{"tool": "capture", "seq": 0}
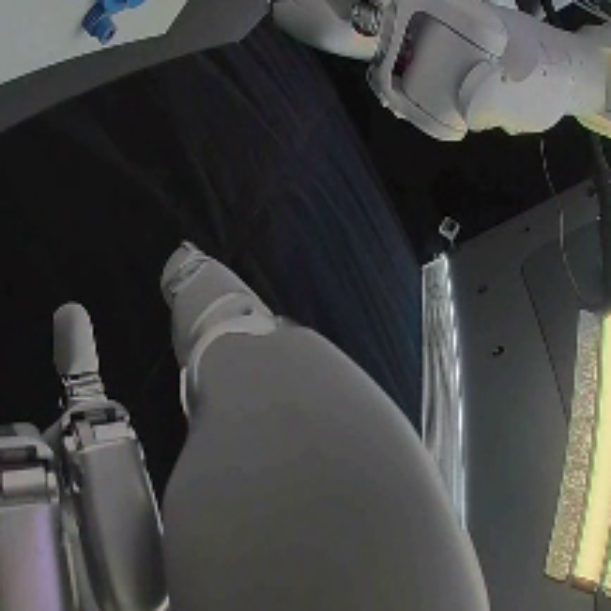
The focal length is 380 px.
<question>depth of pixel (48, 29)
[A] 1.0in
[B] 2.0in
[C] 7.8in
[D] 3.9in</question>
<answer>C</answer>
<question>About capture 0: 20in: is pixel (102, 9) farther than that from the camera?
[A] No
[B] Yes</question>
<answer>A</answer>
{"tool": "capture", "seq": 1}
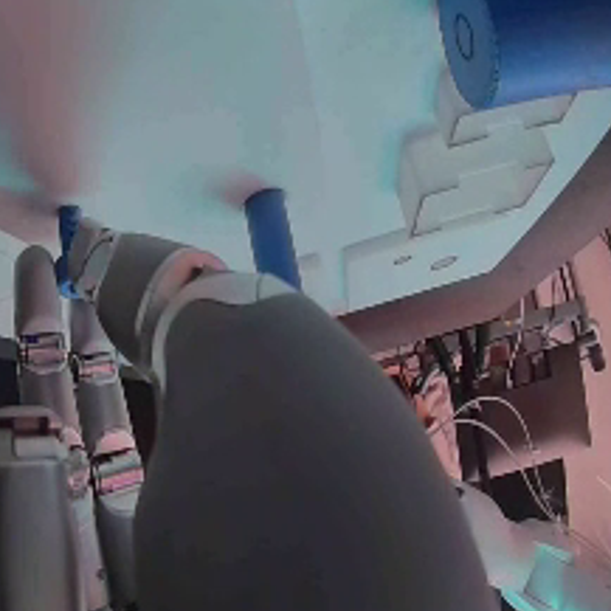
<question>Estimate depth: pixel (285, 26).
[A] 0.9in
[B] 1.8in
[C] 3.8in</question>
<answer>C</answer>
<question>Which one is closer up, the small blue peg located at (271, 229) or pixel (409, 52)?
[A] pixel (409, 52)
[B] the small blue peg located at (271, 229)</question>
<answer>A</answer>
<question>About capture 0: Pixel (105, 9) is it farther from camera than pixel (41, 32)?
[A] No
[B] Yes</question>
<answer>B</answer>
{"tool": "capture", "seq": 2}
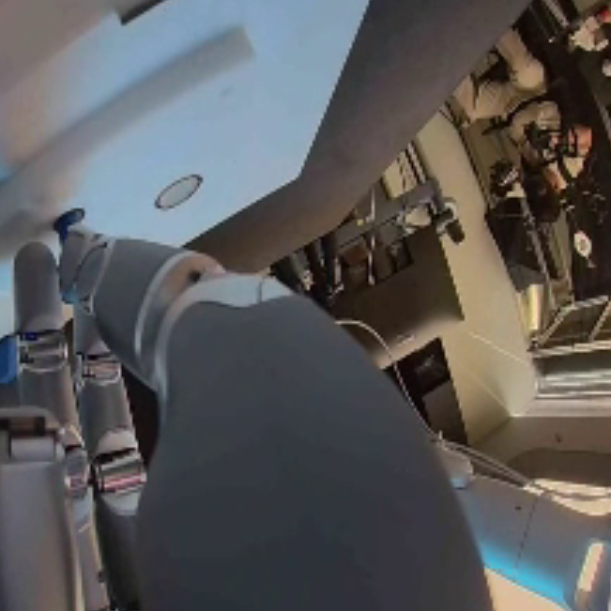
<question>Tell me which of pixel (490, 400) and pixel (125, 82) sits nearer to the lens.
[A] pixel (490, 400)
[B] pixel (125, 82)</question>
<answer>B</answer>
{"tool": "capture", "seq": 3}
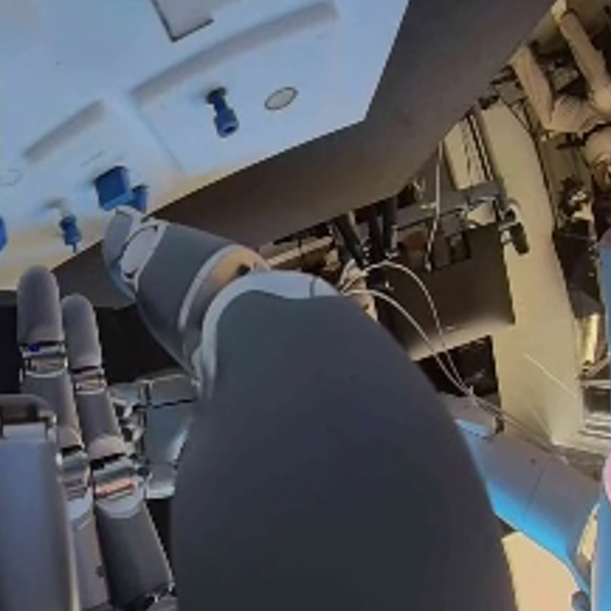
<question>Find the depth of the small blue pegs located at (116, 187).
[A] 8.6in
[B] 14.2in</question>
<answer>A</answer>
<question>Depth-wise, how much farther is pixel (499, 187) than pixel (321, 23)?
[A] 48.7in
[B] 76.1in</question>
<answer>A</answer>
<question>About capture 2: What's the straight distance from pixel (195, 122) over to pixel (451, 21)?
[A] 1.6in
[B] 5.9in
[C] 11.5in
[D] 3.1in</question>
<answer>B</answer>
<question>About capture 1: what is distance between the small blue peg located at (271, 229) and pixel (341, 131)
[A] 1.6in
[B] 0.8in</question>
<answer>A</answer>
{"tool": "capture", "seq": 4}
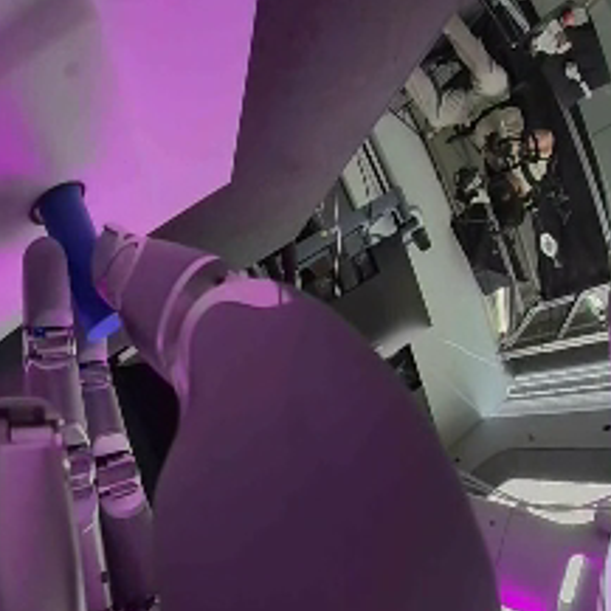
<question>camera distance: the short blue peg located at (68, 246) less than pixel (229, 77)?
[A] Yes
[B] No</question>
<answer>A</answer>
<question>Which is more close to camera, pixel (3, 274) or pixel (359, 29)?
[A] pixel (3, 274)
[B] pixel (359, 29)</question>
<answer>A</answer>
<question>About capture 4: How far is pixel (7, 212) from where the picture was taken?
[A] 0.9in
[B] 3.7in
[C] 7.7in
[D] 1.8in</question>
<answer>B</answer>
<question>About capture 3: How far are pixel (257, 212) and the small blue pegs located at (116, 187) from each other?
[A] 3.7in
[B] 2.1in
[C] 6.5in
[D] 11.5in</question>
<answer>D</answer>
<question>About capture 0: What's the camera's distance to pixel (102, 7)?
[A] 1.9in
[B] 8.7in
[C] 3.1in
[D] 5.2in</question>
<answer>B</answer>
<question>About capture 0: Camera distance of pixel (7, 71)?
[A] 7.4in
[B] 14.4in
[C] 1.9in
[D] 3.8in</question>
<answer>A</answer>
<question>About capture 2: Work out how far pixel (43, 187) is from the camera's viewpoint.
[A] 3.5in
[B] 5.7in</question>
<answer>A</answer>
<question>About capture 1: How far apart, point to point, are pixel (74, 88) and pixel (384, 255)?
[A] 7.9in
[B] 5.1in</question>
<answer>A</answer>
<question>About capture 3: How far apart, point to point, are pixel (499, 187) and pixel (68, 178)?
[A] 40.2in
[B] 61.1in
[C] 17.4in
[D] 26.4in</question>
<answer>B</answer>
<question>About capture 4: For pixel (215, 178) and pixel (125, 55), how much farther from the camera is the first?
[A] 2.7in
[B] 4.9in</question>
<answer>B</answer>
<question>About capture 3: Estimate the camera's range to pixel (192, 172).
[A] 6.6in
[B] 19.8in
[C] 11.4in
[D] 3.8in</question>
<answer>C</answer>
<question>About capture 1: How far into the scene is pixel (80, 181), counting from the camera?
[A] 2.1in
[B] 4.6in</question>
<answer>B</answer>
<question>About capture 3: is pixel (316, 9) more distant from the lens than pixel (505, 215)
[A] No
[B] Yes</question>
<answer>A</answer>
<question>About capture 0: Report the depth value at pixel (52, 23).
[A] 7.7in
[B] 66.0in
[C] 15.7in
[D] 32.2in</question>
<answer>A</answer>
